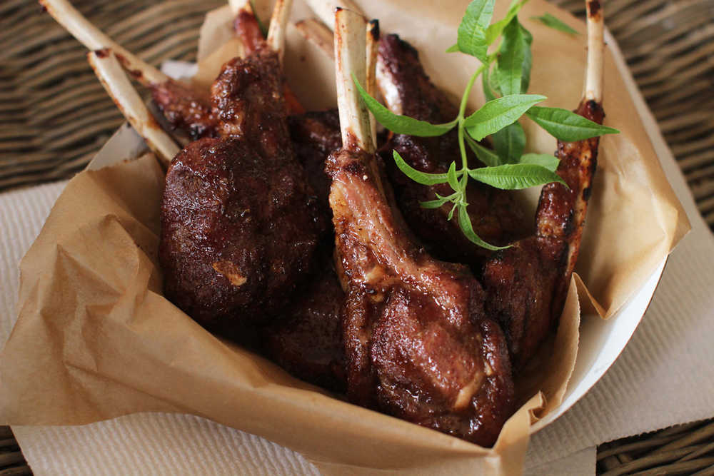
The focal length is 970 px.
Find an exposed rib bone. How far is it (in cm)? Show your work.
Location: (345, 83)
Opposite edges: (345, 9), (358, 148)
Size in pixels = √((358 - 345)² + (148 - 9)²) = 140 px
True size ≈ 4.6 cm
Depth = focal length · true size / size in pixels = 970 · 4.6 / 140 = 31.9 cm
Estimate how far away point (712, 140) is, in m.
0.42
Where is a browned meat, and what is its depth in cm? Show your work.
Location: (405, 294)
Opposite edges: (337, 8), (469, 440)
Size in pixels = √((469 - 337)² + (440 - 8)²) = 452 px
True size ≈ 13.7 cm
Depth = focal length · true size / size in pixels = 970 · 13.7 / 452 = 29.4 cm
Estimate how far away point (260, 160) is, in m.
0.32
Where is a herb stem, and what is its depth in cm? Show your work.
Location: (460, 123)
Opposite edges: (462, 200), (482, 64)
Size in pixels = √((482 - 462)² + (200 - 64)²) = 137 px
True size ≈ 4.5 cm
Depth = focal length · true size / size in pixels = 970 · 4.5 / 137 = 31.9 cm
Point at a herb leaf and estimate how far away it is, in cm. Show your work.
Location: (401, 120)
Opposite edges: (352, 80), (442, 135)
Size in pixels = √((442 - 352)² + (135 - 80)²) = 105 px
True size ≈ 3.3 cm
Depth = focal length · true size / size in pixels = 970 · 3.3 / 105 = 30.5 cm
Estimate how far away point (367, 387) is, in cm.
29.8
